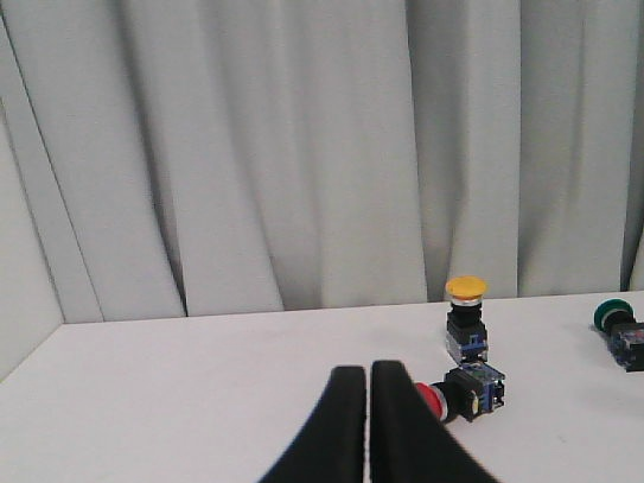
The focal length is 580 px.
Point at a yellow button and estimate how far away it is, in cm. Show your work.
Location: (467, 287)
Endpoints: (446, 287), (486, 287)
Size in pixels = 486 - 446 = 40 px
Real size ≈ 3.6 cm
Distance from the camera = focal length × real size / size in pixels = 580 × 3.6 / 40 = 52.2 cm
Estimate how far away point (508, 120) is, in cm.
59.0
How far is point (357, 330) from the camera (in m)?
0.62
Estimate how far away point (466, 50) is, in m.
0.56
